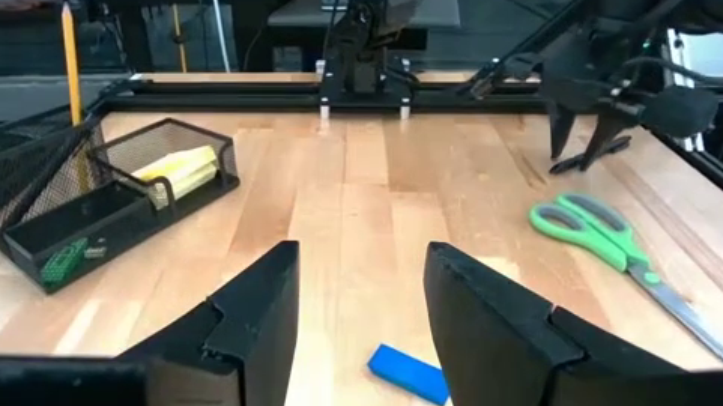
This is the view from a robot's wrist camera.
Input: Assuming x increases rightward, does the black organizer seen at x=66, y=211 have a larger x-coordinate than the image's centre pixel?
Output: No.
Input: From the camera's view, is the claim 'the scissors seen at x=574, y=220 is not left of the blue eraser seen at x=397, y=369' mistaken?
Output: No.
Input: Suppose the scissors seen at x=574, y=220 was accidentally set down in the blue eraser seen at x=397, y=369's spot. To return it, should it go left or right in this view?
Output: Right.
